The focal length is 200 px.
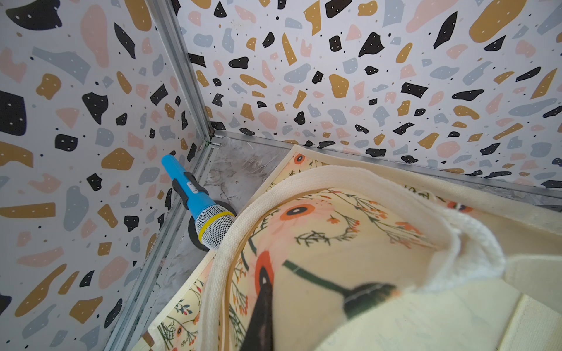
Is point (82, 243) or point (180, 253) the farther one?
point (180, 253)

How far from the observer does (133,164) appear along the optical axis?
15.20 inches

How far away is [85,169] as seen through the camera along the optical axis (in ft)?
0.991

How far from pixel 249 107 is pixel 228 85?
0.242 feet

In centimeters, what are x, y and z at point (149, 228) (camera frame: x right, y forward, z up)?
(-30.2, 46.2, -10.0)

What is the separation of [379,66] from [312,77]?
0.448ft

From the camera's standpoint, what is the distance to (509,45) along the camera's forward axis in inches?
13.30

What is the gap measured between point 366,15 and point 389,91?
0.157 metres

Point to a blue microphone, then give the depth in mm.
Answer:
(197, 201), 268 mm

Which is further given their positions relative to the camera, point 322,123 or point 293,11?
point 322,123

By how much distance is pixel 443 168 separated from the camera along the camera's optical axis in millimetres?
586

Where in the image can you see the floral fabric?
[349,243]

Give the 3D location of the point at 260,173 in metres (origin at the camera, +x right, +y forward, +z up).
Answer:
(-0.047, 0.540, 0.023)

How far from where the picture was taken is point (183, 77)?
18.29 inches

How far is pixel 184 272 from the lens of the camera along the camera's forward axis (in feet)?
1.360

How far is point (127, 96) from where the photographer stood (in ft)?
1.146

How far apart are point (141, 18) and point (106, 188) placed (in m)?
0.288

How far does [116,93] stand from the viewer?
32.9cm
